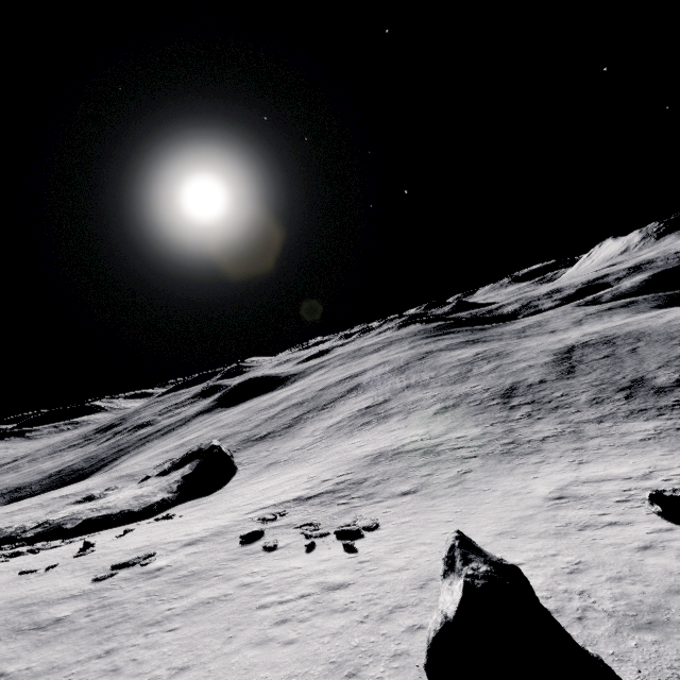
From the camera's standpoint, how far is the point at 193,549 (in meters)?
18.1

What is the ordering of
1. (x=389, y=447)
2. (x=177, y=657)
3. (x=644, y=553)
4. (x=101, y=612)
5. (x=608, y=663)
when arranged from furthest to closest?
(x=389, y=447), (x=101, y=612), (x=644, y=553), (x=177, y=657), (x=608, y=663)

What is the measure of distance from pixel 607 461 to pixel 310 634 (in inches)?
772

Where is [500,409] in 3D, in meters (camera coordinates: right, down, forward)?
(17.15, 7.41, 36.22)

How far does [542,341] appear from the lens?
64375mm

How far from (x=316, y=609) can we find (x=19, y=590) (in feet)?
55.4

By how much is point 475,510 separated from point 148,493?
37801 mm

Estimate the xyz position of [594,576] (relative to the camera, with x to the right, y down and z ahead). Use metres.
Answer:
(7.31, 6.80, 9.77)

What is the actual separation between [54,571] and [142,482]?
33.1 meters

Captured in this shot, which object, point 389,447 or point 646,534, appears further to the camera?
point 389,447

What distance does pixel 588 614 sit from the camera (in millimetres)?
8258

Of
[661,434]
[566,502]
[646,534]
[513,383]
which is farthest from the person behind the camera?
[513,383]

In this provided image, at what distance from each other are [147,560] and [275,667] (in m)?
12.8

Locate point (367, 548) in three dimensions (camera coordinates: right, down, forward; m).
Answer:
(1.13, 8.71, 14.18)

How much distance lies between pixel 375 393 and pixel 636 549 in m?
55.9

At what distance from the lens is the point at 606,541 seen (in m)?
11.7

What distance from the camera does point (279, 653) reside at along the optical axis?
28.6 feet

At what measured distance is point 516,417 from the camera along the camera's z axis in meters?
32.9

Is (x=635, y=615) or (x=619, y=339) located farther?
(x=619, y=339)

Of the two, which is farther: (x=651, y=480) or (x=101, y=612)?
(x=651, y=480)

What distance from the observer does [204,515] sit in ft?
87.0

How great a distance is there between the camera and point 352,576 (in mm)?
11938

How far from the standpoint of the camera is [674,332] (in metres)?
43.5
